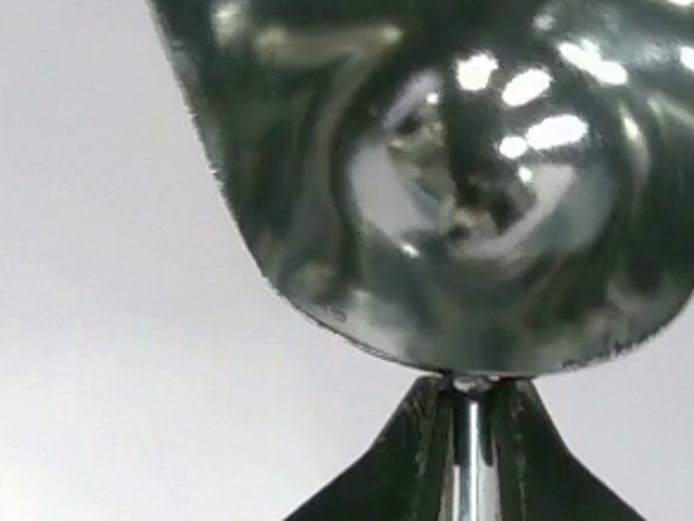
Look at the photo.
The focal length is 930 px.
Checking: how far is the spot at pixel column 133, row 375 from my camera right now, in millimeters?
approximately 523 mm
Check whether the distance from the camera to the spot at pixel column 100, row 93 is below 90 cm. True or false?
true
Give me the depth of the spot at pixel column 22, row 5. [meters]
approximately 0.478 m
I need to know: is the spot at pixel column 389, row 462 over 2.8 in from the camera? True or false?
true
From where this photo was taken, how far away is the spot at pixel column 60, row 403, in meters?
approximately 0.522 m
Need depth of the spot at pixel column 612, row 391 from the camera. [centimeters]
approximately 56.2 cm
